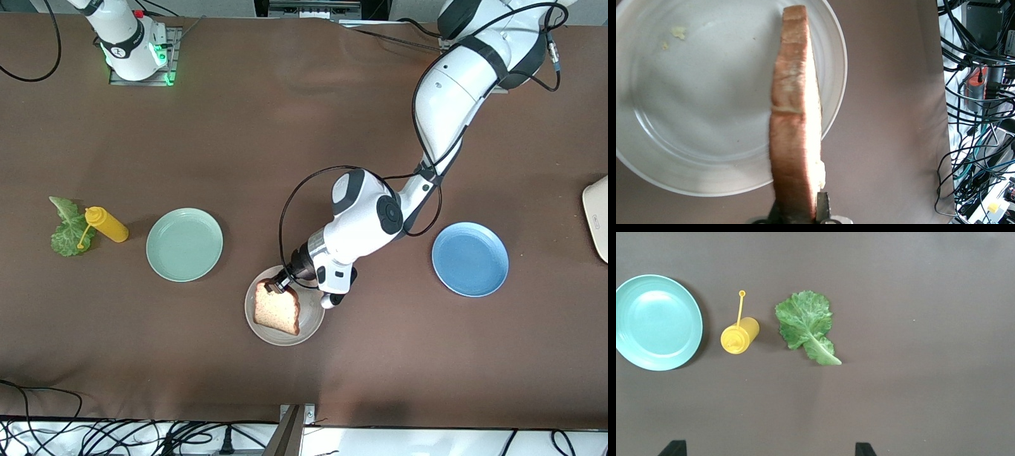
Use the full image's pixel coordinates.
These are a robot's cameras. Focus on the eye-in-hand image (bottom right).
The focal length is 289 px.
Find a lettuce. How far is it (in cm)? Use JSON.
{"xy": [807, 324], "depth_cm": 59.0}
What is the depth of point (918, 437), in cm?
65.9
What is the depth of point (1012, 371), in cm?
62.6
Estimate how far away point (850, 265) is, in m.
0.586
